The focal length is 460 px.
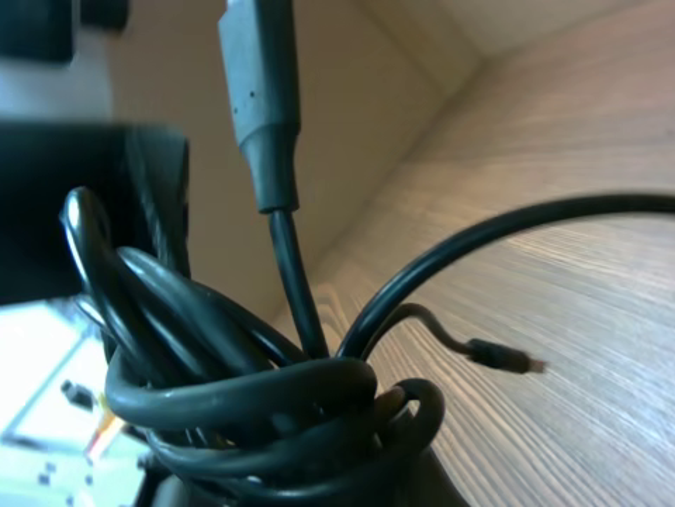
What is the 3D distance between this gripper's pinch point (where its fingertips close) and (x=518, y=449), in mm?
281

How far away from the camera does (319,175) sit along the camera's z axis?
90.0 cm

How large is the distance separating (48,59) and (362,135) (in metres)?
0.78

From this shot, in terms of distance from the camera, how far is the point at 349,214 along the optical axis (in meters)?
0.93

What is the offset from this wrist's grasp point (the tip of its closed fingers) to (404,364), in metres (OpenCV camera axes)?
(0.069, 0.085, 0.397)

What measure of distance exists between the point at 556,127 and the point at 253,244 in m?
0.58

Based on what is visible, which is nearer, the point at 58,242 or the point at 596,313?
the point at 58,242

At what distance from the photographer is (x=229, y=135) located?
0.85 meters

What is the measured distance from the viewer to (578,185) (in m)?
0.45

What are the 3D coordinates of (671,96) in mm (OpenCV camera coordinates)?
(323, -152, 422)

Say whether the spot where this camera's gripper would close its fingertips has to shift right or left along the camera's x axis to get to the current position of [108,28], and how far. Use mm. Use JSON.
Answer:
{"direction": "left", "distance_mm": 86}

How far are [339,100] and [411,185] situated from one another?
226 millimetres

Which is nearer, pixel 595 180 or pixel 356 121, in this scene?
pixel 595 180

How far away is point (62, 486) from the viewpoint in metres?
0.34

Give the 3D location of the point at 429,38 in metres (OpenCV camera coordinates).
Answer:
(0.182, -0.422, 0.885)

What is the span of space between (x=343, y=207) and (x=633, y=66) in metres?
0.55

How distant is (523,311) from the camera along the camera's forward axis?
1.318 ft

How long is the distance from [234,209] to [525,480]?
0.71 meters

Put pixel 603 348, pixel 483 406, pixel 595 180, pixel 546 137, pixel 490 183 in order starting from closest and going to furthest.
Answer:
pixel 603 348, pixel 483 406, pixel 595 180, pixel 546 137, pixel 490 183

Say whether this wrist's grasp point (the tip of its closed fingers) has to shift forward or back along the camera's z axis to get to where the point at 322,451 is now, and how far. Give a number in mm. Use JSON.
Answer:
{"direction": "back", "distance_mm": 28}

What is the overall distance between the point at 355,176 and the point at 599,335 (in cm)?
64.9

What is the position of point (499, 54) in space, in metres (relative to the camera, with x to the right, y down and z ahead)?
(0.313, -0.383, 0.859)

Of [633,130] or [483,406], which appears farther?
[633,130]

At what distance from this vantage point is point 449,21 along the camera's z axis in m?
0.89

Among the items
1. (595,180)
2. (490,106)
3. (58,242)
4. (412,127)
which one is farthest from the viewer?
(412,127)

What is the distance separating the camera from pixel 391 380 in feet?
1.61

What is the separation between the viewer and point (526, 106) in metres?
0.64
